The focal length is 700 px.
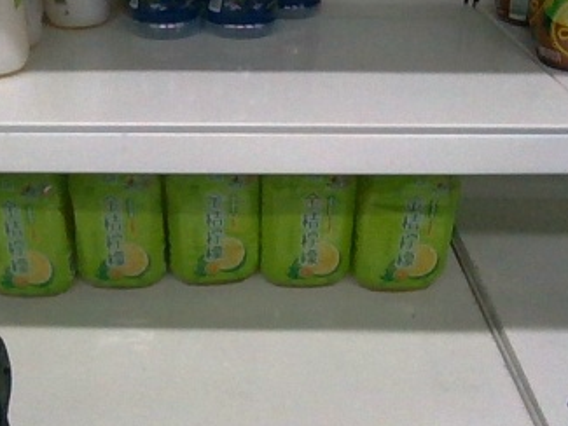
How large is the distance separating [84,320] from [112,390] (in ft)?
0.330

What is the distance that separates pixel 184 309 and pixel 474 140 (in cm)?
35.5

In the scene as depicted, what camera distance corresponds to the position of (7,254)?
687 mm

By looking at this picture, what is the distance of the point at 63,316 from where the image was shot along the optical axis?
2.295 feet

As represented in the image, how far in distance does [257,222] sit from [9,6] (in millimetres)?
321

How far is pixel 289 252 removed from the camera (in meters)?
0.729

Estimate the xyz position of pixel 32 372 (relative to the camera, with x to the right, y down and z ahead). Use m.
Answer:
(-0.233, 0.148, 0.633)

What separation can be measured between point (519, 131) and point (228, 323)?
34.3 centimetres

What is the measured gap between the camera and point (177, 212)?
702mm

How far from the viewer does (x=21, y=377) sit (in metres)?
0.628

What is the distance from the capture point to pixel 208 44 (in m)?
0.647

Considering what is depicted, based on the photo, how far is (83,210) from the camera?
2.236ft

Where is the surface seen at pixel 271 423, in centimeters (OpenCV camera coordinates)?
(-1.2, 18.1, 60.7)

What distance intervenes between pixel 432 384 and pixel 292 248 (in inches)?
7.47

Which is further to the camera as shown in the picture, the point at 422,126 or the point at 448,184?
the point at 448,184

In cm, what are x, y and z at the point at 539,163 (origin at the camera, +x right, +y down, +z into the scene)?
(18.2, -3.6, 51.4)

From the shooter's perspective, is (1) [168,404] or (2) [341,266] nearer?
(1) [168,404]

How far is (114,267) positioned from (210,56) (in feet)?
0.816

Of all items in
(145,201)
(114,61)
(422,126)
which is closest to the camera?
(422,126)

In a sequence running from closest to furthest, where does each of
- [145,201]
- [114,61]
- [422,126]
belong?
1. [422,126]
2. [114,61]
3. [145,201]

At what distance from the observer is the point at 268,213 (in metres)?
0.712

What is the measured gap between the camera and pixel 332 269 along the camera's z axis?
0.747 metres

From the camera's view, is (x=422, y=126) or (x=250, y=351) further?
(x=250, y=351)
